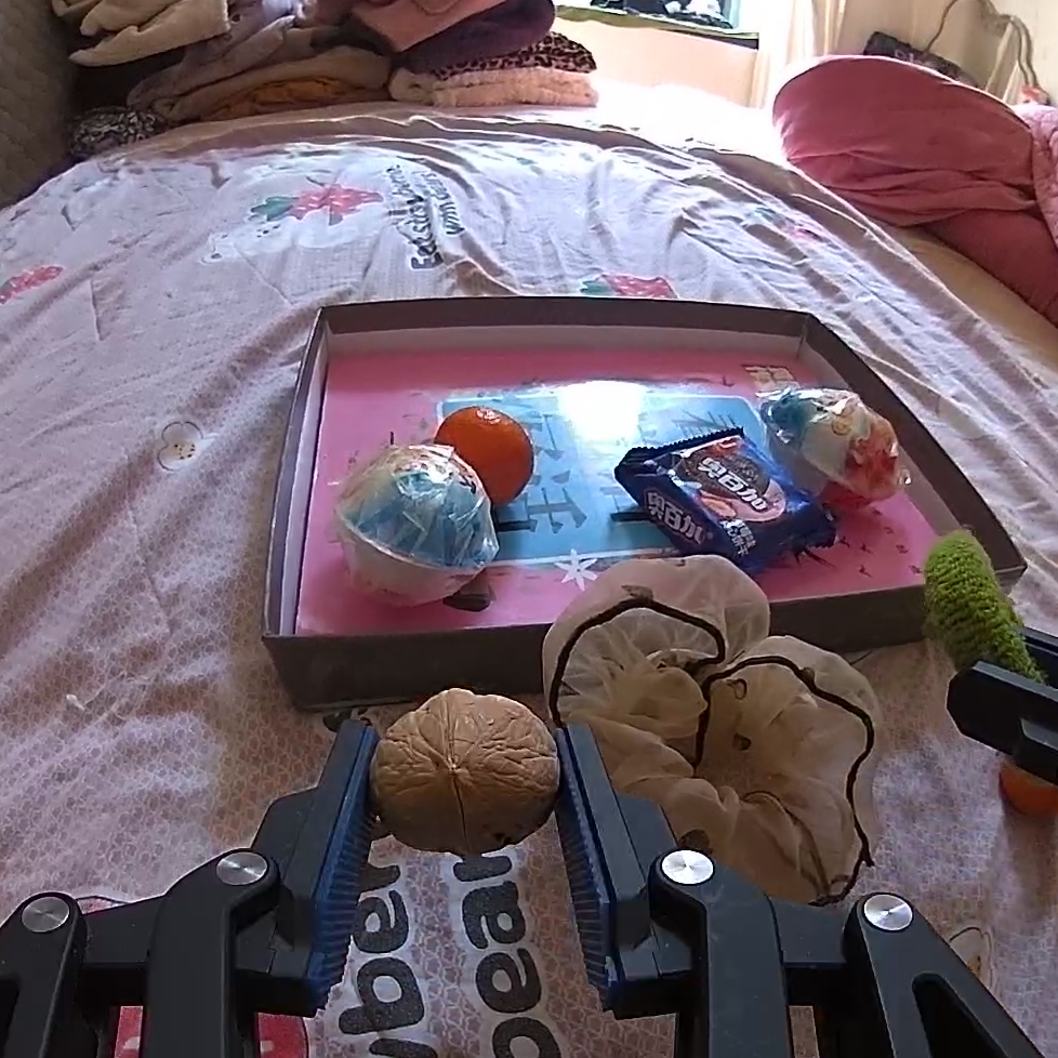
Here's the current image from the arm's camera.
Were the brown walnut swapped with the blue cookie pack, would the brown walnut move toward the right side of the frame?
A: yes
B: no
A
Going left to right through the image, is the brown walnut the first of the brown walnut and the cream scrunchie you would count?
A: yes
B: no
A
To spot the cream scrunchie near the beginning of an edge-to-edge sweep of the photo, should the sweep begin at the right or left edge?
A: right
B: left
A
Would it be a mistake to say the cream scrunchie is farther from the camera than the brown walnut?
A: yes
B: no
B
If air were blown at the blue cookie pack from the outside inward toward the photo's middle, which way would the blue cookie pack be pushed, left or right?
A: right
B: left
B
